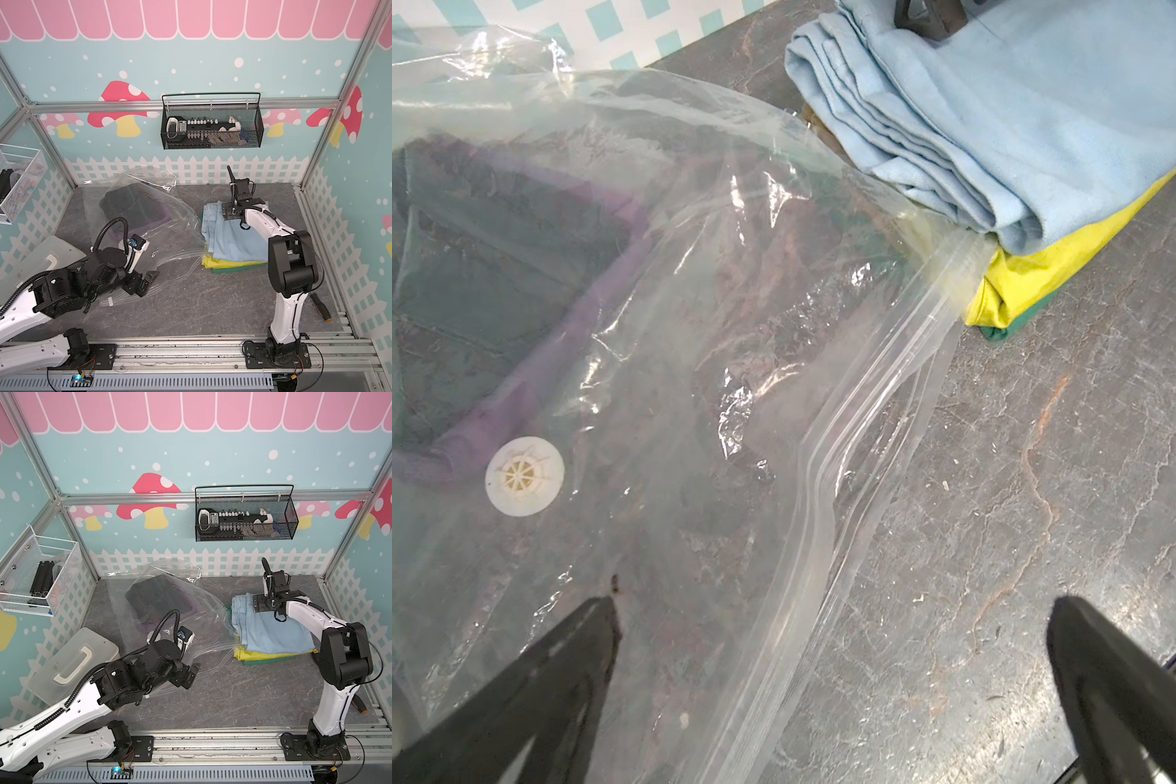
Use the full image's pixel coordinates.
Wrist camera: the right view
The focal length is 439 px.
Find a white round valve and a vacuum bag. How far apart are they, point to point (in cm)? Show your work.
White round valve: at (524, 477), depth ≈ 33.4 cm
Vacuum bag: at (705, 381), depth ≈ 35.9 cm
Gap across the image ≈ 14.9 cm
Depth gap = 35.9 - 33.4 = 2.5 cm
Straight-line distance = √(gap across the image² + depth gap²) = √(14.9² + 2.5²) = 15.1 cm
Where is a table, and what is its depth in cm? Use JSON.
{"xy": [1139, 407], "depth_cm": 33.6}
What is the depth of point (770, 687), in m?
0.280
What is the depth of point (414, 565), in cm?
31.6
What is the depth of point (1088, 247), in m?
0.311
